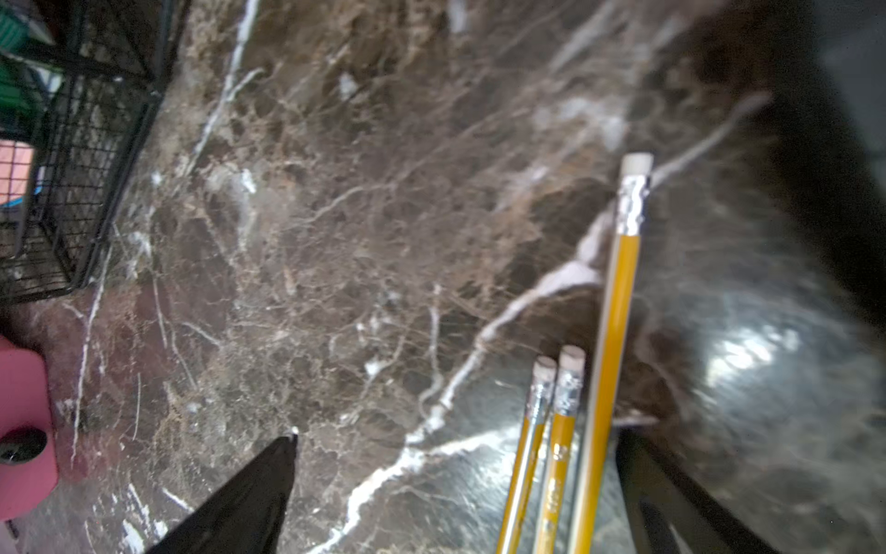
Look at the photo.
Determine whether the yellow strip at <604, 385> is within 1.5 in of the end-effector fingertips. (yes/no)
No
